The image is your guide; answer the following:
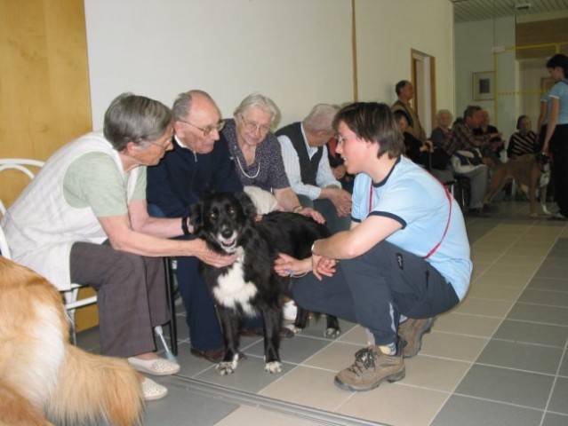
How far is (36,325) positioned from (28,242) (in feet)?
2.42

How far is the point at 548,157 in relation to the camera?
6.09m

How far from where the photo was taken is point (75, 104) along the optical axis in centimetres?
276

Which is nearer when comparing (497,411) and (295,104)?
(497,411)

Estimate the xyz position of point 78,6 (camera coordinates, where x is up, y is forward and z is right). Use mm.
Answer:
(1062, 2736, -1055)

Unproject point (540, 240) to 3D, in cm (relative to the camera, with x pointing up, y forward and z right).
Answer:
(-26, 491, 236)

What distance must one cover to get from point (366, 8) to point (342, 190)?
326 centimetres

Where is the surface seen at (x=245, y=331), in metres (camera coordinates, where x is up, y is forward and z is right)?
(-0.62, 2.78, -0.20)

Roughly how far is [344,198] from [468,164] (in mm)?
3806

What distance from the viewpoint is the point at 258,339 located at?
107 inches

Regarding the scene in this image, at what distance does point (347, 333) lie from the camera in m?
2.73

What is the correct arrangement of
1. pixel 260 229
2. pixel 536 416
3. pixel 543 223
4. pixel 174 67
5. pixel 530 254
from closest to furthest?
pixel 536 416
pixel 260 229
pixel 174 67
pixel 530 254
pixel 543 223

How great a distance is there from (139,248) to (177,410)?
24.1 inches

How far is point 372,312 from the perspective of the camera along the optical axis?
2021mm

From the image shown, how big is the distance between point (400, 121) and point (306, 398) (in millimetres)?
4387

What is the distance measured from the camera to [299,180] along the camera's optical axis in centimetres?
357

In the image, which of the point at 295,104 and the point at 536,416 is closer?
the point at 536,416

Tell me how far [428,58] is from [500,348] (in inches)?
263

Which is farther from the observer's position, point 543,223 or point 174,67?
point 543,223

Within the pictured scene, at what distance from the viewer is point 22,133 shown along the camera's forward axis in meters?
2.54

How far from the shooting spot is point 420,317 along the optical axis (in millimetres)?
2162

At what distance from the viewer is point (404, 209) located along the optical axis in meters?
1.86

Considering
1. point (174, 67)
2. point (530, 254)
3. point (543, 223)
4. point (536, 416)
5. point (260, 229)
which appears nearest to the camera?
point (536, 416)
